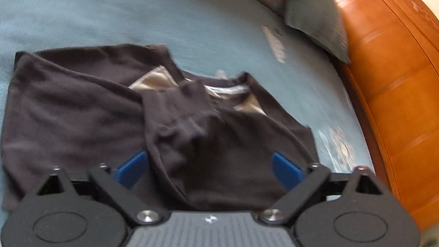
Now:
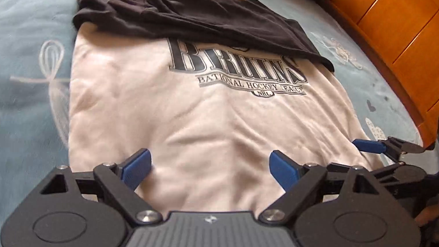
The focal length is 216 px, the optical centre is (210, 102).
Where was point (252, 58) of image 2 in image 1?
hidden
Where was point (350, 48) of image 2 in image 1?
[352, 137]
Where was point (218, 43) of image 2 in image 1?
hidden
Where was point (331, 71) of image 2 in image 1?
hidden
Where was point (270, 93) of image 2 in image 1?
out of view
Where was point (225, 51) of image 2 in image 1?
hidden
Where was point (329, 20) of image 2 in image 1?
[340, 93]
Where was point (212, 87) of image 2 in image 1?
out of view
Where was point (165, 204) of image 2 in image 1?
out of view
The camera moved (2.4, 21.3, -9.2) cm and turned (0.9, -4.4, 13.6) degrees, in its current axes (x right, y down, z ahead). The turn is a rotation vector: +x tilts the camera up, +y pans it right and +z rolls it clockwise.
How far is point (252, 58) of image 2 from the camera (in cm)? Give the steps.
Match in image 1: hidden, so can't triangulate
Estimated depth ≈ 31.2 cm
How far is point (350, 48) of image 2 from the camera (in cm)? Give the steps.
Match in image 1: (352, 137)
Lens distortion: too large to triangulate
Estimated depth ≈ 67.9 cm
